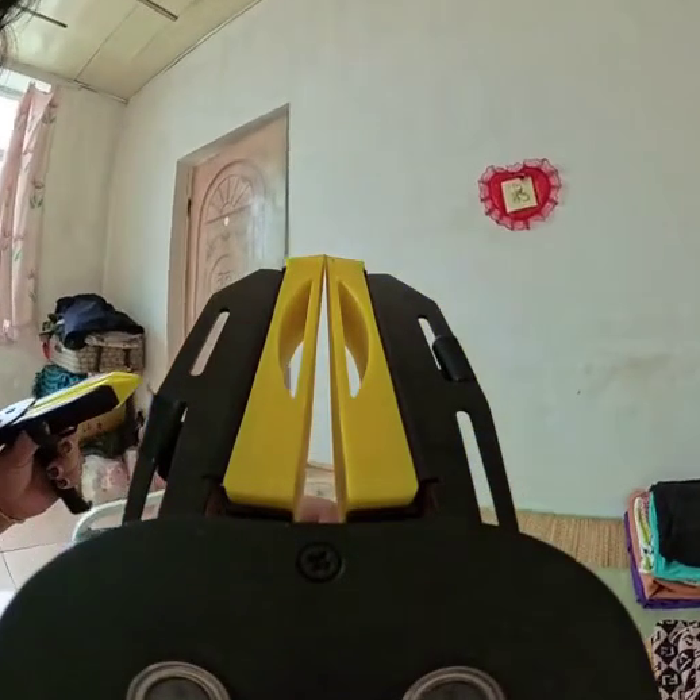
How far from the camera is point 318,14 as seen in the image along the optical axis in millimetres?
1588

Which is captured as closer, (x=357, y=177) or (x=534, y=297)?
(x=534, y=297)

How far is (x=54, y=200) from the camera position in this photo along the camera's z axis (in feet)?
8.120

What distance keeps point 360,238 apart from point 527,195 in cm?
72.9

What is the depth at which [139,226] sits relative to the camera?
263.7 cm

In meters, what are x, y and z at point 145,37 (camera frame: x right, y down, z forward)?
(-1.634, -2.411, 2.016)

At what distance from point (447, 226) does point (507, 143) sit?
40.7cm

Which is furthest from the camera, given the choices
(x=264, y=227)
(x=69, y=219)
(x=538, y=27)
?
(x=69, y=219)

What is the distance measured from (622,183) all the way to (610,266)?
1.007ft

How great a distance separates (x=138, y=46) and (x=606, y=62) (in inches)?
130.10

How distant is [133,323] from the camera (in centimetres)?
239.0

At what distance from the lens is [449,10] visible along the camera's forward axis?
1228 mm

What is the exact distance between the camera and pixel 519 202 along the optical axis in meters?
1.269

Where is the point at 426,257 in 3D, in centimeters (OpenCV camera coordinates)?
(31.1, -36.3, 147.2)

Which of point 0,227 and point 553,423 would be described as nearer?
point 553,423

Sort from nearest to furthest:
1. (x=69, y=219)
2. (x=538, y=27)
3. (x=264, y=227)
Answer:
(x=538, y=27) < (x=264, y=227) < (x=69, y=219)

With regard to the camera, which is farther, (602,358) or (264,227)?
(264,227)

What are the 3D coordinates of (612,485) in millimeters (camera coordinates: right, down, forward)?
(941, 529, 1169)

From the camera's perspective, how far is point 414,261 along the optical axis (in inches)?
59.01

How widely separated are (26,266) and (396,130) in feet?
10.017

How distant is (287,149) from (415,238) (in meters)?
0.926

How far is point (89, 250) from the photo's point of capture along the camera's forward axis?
9.410ft

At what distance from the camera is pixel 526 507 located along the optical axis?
1.334 meters
